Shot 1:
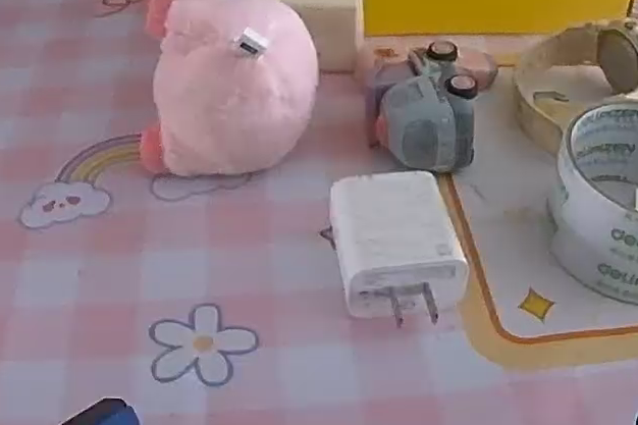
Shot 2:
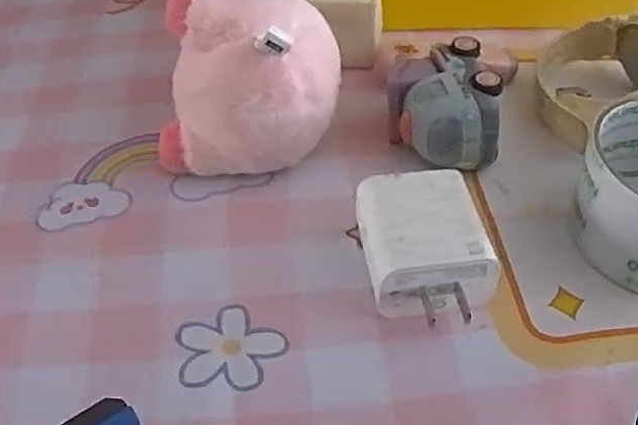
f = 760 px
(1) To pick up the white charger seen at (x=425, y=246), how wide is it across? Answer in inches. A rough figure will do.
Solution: ~2 inches
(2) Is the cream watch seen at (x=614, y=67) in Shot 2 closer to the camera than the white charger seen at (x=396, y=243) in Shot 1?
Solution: no
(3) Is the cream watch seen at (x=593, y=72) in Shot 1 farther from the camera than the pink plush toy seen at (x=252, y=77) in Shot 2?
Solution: yes
